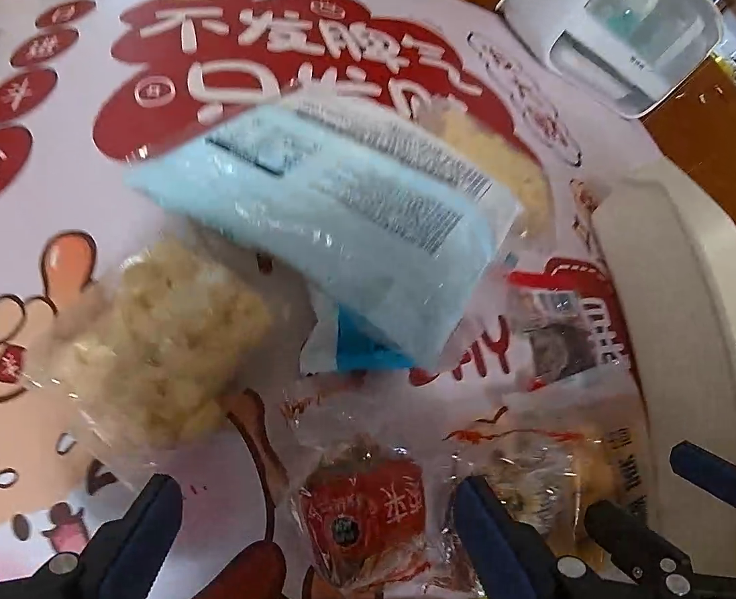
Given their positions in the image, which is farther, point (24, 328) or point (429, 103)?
point (429, 103)

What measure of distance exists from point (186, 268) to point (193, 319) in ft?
0.062

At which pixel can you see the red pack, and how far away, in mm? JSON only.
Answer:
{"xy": [362, 522], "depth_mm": 114}

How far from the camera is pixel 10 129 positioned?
15.8 cm

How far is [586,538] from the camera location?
139 mm

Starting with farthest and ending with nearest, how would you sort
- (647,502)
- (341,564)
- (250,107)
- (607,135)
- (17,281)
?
1. (607,135)
2. (250,107)
3. (647,502)
4. (17,281)
5. (341,564)

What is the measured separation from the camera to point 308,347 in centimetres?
15.7

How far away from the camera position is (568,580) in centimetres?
6.3

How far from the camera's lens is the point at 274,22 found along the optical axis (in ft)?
0.921

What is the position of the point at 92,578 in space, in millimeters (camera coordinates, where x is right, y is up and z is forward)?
(-53, -53, 53)

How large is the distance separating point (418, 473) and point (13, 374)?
163 millimetres

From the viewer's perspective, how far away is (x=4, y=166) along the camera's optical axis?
0.486 feet

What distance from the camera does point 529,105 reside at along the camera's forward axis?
1.220 feet

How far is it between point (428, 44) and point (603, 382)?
13.30 inches

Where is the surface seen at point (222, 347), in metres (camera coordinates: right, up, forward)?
(-0.046, -0.015, 0.126)

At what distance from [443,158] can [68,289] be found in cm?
17.5

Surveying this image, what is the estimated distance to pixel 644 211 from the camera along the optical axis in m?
0.248

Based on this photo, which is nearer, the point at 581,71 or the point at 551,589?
the point at 551,589
